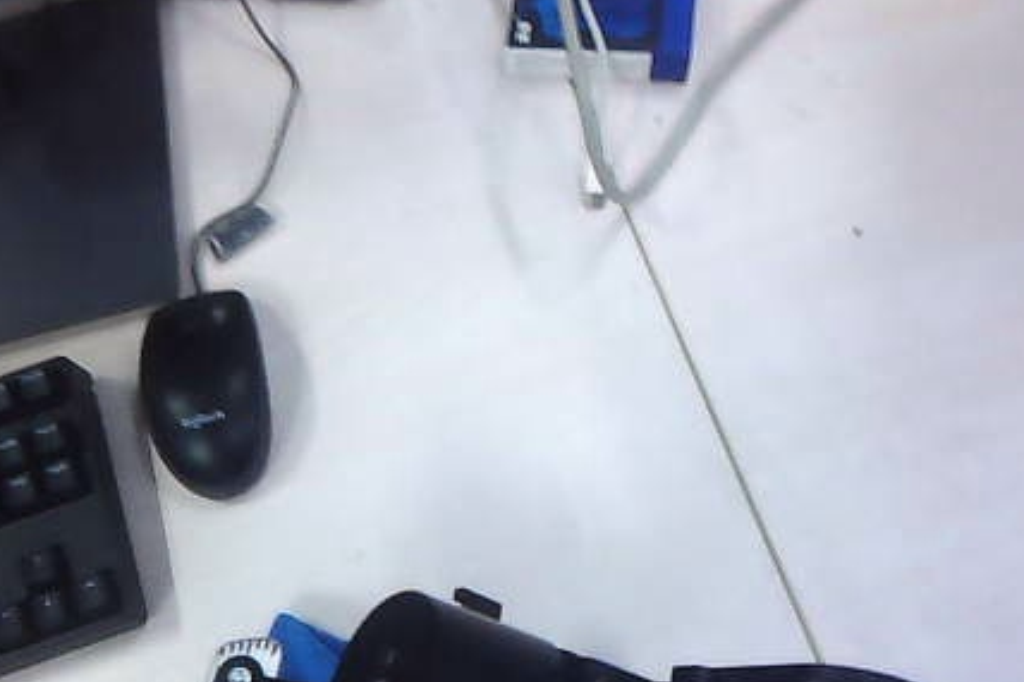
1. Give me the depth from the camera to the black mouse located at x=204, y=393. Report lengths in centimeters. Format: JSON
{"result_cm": 51.2}
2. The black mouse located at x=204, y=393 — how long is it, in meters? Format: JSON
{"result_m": 0.104}
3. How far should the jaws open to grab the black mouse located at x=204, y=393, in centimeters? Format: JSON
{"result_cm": 6.0}
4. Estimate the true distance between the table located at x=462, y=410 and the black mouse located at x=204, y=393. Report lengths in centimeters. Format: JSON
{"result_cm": 12.5}
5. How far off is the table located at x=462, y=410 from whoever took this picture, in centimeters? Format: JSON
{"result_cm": 52.8}
